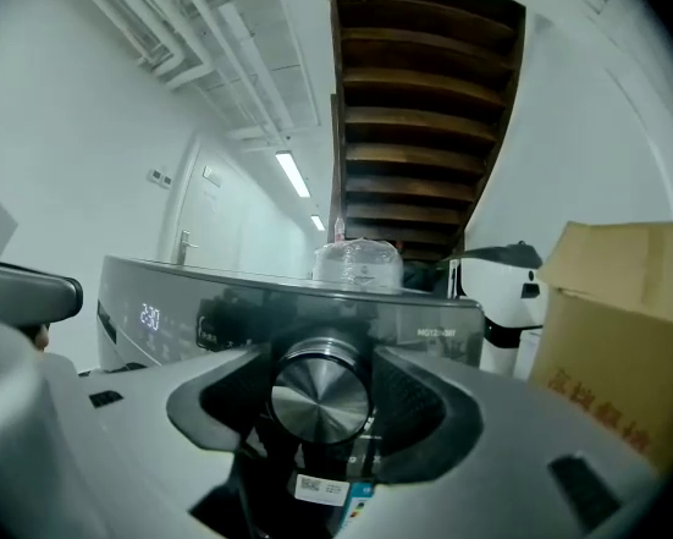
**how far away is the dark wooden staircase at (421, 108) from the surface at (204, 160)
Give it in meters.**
~1.91 m

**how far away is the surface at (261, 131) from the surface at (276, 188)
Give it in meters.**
~1.37 m

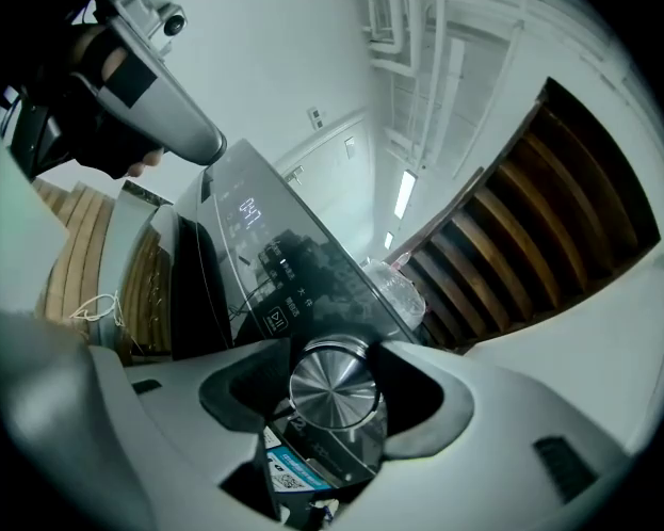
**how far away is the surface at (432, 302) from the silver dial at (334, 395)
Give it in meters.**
~1.92 m

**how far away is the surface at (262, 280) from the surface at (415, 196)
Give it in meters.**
~2.88 m

